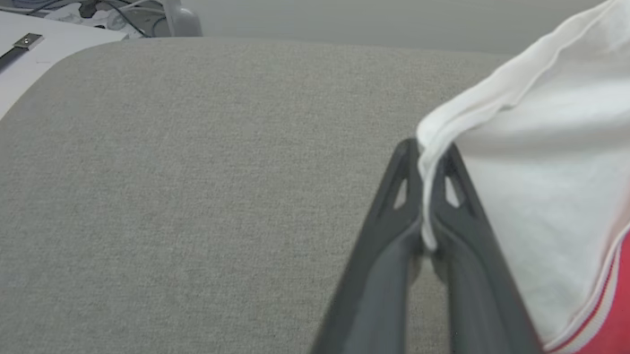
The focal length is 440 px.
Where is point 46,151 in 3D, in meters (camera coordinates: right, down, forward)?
(-0.216, -0.023, 0.402)

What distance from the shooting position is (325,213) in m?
0.337

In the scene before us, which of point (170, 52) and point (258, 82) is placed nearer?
point (258, 82)

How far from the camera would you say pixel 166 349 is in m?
0.292

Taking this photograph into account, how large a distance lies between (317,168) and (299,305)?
0.358 ft

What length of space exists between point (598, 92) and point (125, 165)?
35.1cm

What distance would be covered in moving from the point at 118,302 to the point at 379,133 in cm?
22.2

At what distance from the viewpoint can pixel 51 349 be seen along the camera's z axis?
0.299m

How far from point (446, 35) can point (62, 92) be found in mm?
543

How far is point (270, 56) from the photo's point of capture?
0.472 m

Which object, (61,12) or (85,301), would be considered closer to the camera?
(85,301)

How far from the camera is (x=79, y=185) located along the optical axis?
374 millimetres

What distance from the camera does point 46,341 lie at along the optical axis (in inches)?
11.88

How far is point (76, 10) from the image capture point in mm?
1126

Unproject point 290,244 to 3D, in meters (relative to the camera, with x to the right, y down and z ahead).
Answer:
(-0.015, 0.046, 0.324)

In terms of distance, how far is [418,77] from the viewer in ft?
1.434

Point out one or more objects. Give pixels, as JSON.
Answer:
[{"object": "white sleeve", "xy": [552, 146]}]

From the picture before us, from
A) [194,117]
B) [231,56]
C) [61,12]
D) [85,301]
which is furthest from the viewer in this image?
[61,12]
